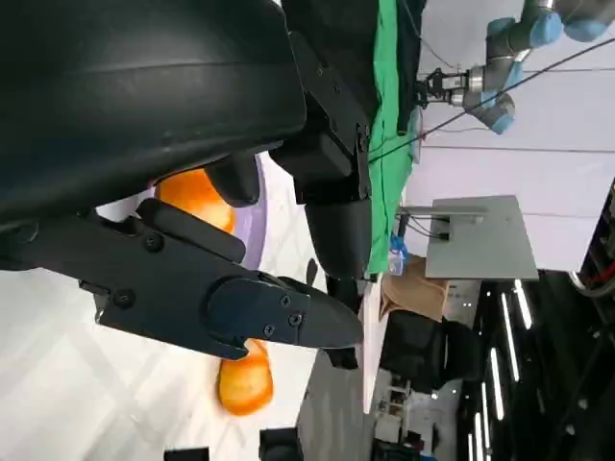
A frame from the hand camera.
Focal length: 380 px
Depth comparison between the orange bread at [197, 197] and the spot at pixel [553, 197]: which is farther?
The spot at pixel [553, 197], I'd say.
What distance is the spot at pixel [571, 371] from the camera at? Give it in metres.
The spot at pixel [571, 371] sits about 4.017 metres away.
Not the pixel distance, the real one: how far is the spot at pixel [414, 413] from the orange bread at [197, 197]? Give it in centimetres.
Close to 622.8 centimetres.
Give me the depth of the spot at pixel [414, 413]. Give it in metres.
Roughly 5.630 metres.
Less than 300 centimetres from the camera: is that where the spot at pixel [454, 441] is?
No.
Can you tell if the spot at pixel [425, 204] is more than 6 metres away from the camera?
No.
